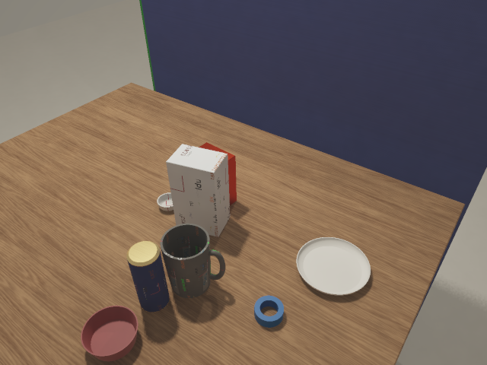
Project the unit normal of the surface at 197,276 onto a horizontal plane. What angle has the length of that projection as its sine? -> 87°
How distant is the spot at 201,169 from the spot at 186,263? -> 179 mm
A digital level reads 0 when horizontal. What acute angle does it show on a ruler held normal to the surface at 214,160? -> 90°
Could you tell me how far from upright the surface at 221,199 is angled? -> 0°
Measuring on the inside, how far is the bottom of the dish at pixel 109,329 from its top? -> 27 mm
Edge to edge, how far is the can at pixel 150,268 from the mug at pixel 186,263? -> 6 mm
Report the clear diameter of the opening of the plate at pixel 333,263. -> 137 mm
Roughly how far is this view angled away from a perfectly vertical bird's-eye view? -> 51°
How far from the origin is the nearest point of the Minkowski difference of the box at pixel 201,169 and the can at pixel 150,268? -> 157 mm
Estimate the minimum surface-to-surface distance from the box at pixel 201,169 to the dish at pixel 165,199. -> 20 mm
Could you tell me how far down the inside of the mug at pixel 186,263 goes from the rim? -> 110 mm
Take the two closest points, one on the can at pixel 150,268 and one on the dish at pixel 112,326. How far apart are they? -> 23 mm
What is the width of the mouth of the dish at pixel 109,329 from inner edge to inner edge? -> 86 mm
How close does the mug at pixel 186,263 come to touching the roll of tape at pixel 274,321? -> 74 mm
